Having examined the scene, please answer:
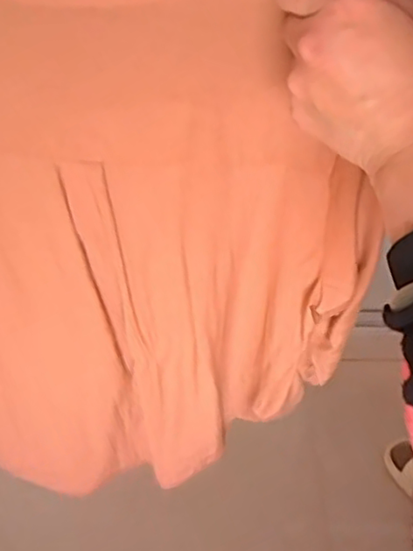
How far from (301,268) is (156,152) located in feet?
0.532

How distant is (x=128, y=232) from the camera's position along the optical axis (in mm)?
492

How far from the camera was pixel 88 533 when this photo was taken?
4.964ft

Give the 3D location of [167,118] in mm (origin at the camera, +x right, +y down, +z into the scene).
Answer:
(-26, -104, 400)

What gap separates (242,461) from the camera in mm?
1609

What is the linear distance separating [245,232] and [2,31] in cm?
22.7

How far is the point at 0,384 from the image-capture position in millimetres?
639

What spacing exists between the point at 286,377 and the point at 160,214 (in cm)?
28.0

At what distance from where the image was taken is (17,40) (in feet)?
1.239

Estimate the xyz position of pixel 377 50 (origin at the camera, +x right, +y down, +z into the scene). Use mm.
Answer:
(80, -106, 287)

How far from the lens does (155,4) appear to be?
13.88 inches

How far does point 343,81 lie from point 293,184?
0.150m

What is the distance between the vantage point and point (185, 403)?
2.284 feet

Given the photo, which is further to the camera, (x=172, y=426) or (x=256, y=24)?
(x=172, y=426)

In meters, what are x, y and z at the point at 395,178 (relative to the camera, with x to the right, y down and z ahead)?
(0.088, -0.046, 0.289)

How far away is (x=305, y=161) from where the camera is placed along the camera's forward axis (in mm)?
427

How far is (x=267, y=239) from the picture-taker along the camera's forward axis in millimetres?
487

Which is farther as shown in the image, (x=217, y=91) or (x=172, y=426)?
(x=172, y=426)

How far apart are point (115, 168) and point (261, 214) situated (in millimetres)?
114

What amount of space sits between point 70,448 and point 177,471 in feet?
0.513
